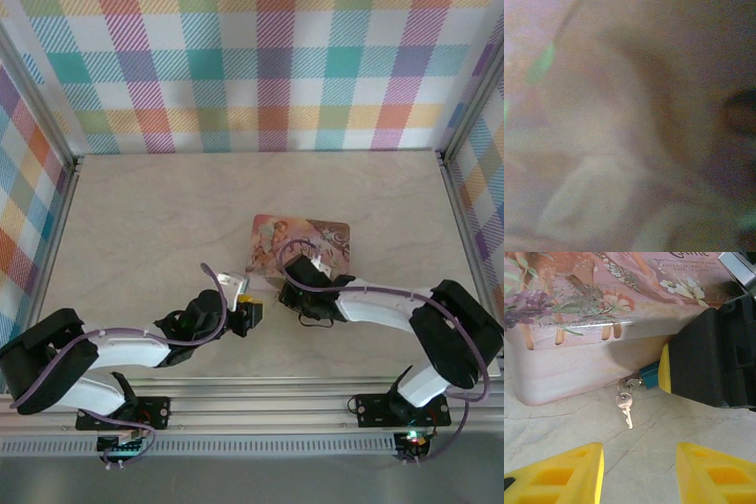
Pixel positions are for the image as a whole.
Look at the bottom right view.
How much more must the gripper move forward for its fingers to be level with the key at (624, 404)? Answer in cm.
Approx. 8.6 cm
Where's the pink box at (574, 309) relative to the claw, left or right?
Left
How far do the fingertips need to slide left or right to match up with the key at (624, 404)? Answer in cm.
1.2 cm left
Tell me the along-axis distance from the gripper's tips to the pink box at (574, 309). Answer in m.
Approx. 0.043 m
